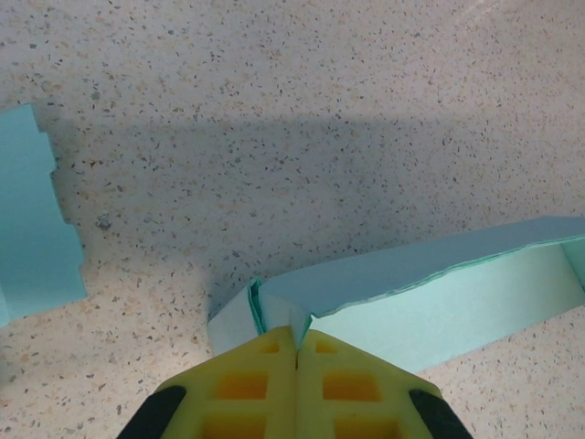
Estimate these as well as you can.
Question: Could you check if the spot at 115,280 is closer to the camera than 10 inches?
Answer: yes

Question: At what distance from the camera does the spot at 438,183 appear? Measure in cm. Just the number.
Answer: 28.0

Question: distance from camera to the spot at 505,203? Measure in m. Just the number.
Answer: 0.305

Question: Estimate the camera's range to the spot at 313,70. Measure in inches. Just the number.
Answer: 10.0

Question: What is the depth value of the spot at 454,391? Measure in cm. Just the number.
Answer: 25.0

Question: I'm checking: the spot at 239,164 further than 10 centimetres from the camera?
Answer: yes

